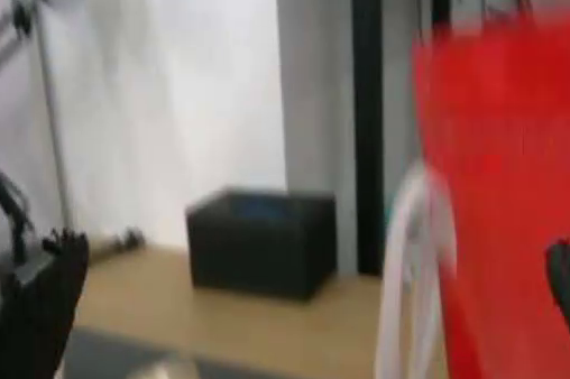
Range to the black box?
78.2 cm
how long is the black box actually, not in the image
22.9 cm
